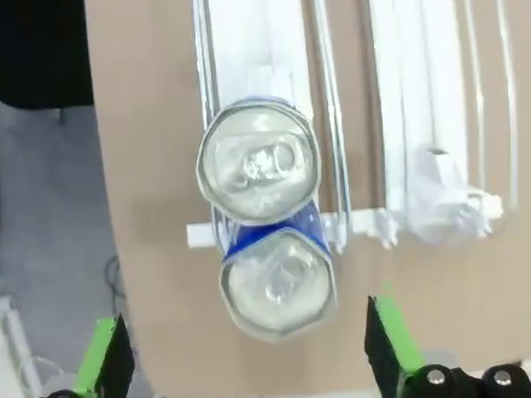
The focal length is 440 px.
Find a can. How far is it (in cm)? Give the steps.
Location: (258, 162)
Opposite edges: (258, 98), (258, 224)
Span in the image = 224 - 98 = 126 px
True span: about 5.2 cm
Depth = focal length * true span / span in the image = 440 * 5.2 / 126 = 18.2 cm
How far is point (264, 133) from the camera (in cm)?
17.7
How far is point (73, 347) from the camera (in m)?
1.38
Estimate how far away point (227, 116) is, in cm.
17.7
